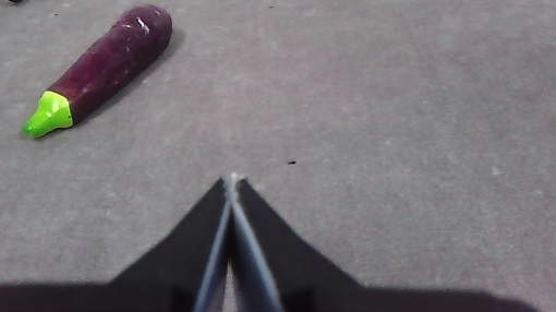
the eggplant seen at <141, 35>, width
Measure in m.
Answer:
About 0.036 m, judging by the image.
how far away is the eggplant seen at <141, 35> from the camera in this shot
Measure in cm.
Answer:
39.1 cm from the camera.
